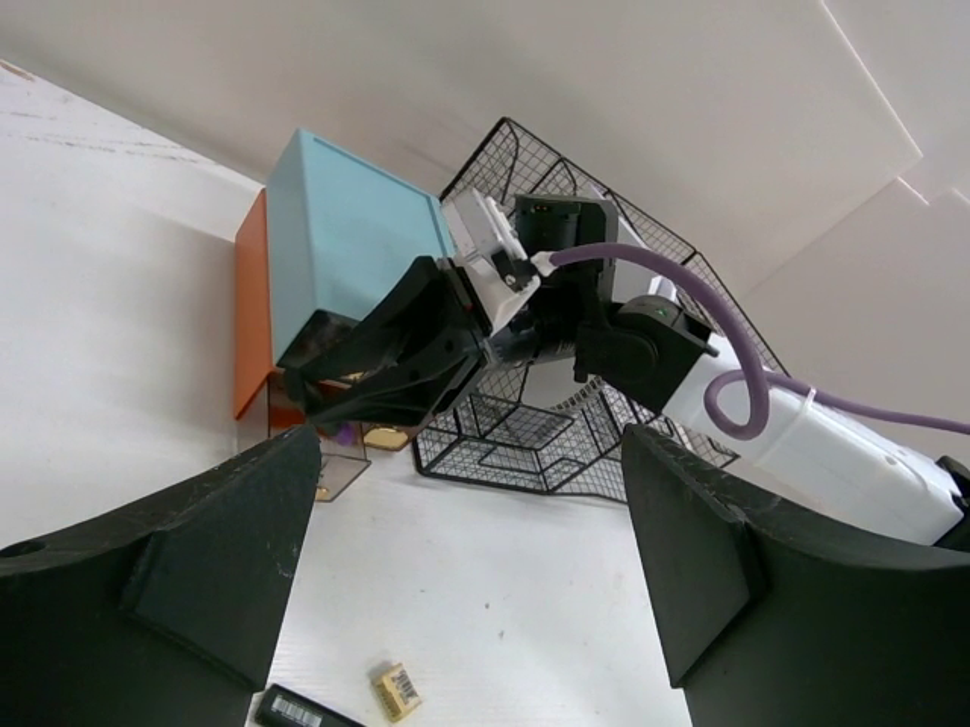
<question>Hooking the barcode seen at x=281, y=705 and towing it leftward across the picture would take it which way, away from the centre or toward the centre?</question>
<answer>away from the centre</answer>
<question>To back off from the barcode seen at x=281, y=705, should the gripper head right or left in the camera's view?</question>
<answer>right</answer>
